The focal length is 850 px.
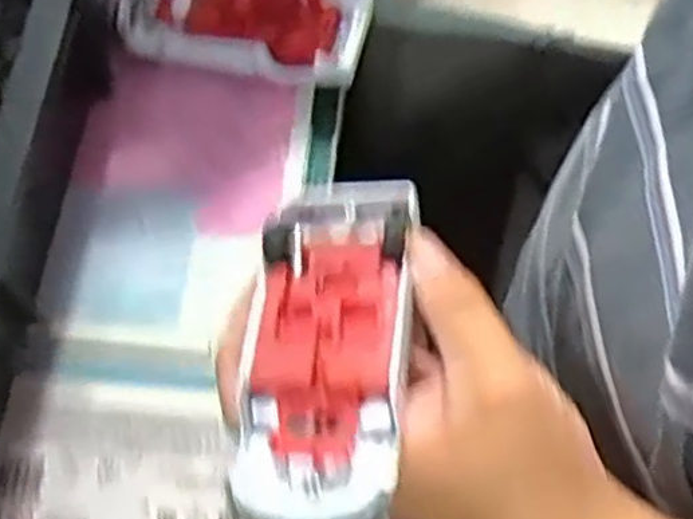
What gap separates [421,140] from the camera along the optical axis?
52.8 cm

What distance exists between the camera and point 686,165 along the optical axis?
30.9 cm

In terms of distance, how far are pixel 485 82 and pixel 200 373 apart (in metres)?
0.278

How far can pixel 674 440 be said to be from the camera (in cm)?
31.0

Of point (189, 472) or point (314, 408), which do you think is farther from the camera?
point (189, 472)

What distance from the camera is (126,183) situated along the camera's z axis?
0.420 metres

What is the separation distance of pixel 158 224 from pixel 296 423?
171 millimetres

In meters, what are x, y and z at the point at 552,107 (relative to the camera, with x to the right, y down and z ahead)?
(0.127, -0.093, 0.529)

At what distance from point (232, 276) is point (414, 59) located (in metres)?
0.230

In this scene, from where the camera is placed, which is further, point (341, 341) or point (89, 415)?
point (89, 415)

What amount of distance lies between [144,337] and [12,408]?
0.217ft

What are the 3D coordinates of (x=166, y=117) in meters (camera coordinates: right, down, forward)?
(-0.092, -0.073, 0.436)

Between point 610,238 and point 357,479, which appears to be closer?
point 357,479

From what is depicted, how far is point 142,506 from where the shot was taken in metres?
0.357

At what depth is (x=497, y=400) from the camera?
0.877ft

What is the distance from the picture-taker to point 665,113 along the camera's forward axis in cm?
32.1

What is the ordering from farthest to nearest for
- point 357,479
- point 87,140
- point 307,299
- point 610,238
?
point 87,140 > point 610,238 > point 307,299 > point 357,479

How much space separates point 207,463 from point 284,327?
0.108 metres

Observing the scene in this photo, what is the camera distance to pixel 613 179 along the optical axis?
0.348 metres

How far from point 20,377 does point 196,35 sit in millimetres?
183

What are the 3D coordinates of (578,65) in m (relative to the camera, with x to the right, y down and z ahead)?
(0.146, -0.122, 0.541)

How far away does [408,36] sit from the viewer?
0.562m

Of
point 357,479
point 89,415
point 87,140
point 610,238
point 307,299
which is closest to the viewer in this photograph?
point 357,479
